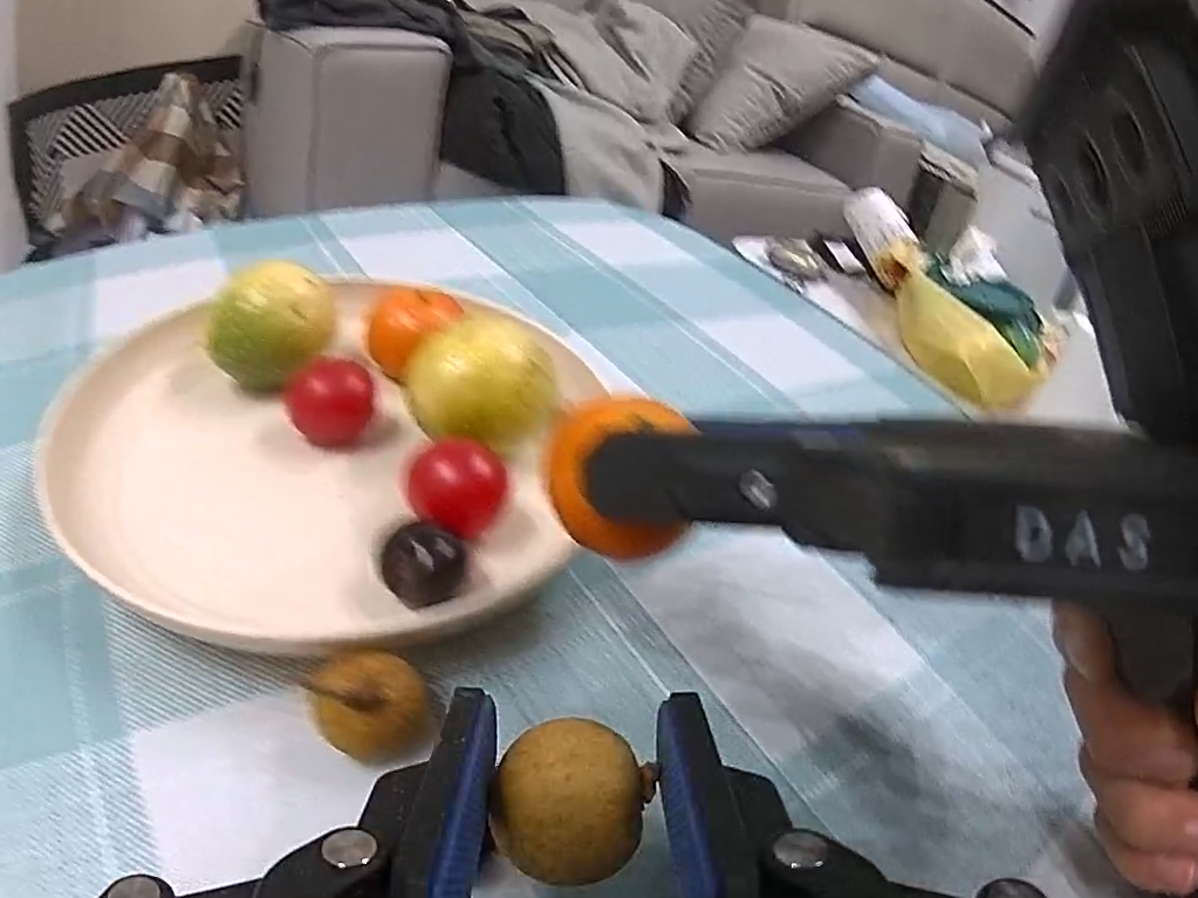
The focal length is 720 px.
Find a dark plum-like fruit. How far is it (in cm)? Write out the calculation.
Pixel: (423, 564)
Endpoints: (394, 595), (455, 535)
Size in the image = √((455 - 394)² + (595 - 535)²) = 86 px
True size ≈ 2.3 cm
Distance = focal length × true size / size in the image = 720 × 2.3 / 86 = 19.3 cm
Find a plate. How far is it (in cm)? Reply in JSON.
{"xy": [163, 506], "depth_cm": 20.4}
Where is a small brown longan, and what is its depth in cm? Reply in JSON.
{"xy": [569, 801], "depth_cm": 11.0}
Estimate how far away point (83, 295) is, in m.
0.31
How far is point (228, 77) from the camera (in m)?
1.20
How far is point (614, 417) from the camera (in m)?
0.16
